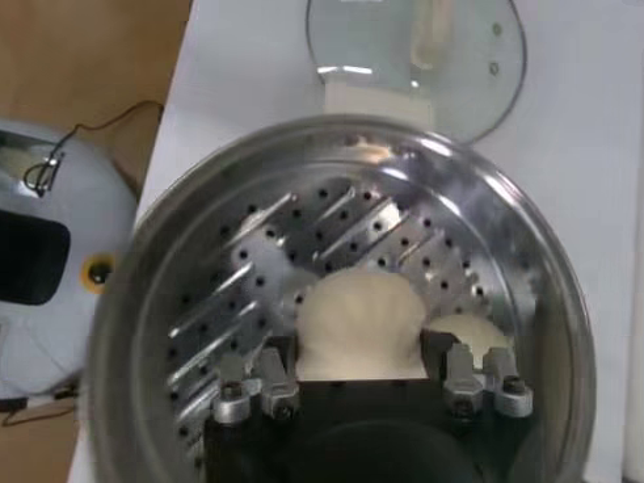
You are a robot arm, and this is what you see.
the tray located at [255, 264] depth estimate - 32 cm
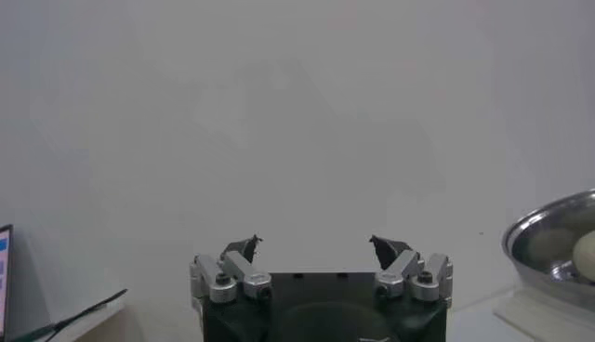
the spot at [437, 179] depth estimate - 62 cm
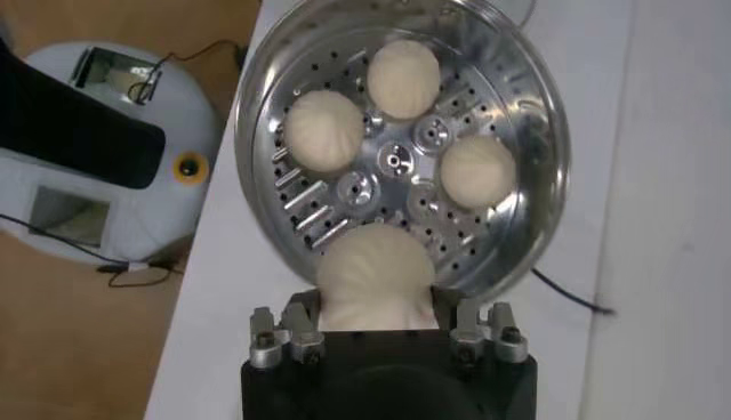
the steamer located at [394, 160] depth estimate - 39 cm
